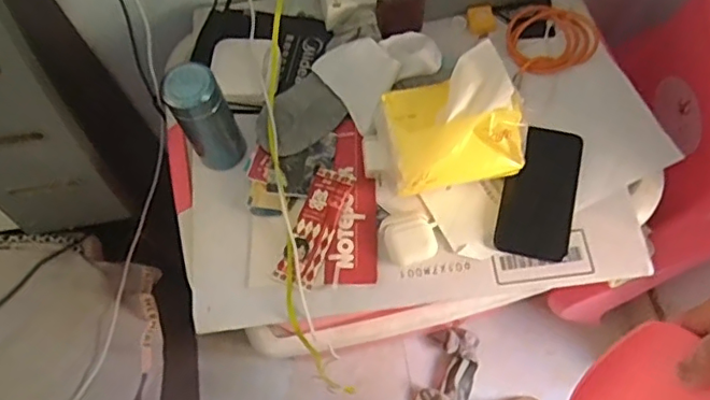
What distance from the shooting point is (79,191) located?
79.5cm

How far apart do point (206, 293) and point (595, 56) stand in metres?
0.525

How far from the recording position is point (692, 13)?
814 millimetres

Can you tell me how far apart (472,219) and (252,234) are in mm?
241

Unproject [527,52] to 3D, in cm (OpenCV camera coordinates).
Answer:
(21.2, -18.2, 75.4)

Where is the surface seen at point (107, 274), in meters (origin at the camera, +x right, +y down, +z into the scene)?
(-0.348, 0.105, 0.860)

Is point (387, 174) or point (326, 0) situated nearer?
point (387, 174)

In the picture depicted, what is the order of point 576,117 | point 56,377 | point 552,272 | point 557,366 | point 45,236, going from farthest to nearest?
1. point 557,366
2. point 45,236
3. point 56,377
4. point 576,117
5. point 552,272

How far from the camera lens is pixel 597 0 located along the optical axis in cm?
92.0

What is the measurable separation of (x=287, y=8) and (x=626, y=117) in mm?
447

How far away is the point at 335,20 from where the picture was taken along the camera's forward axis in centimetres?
72.9

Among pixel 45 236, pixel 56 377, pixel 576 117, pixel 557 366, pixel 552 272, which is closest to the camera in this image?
pixel 552 272

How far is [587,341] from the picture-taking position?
117.8 cm

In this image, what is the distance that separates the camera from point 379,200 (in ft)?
2.214

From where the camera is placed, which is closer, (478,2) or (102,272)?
(478,2)

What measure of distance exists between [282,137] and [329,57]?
11.0cm

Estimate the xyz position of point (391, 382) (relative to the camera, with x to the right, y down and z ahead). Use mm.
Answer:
(70, 352, 1184)

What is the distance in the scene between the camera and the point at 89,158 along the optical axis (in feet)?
2.490

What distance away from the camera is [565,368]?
1.170 metres

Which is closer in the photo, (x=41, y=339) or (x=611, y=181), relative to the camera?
(x=611, y=181)

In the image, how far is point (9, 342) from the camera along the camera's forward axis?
2.665 ft

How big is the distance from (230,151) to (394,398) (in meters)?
0.675

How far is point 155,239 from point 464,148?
1.854ft
